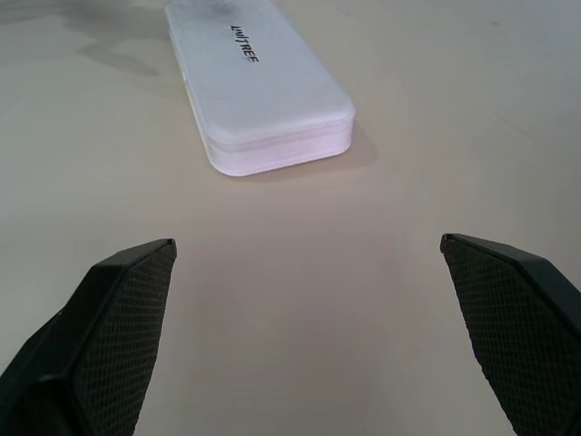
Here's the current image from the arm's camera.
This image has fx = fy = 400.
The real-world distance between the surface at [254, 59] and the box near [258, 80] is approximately 0.8 inches.
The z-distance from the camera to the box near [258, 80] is 8.0 inches.
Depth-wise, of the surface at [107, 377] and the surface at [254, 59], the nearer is the surface at [107, 377].
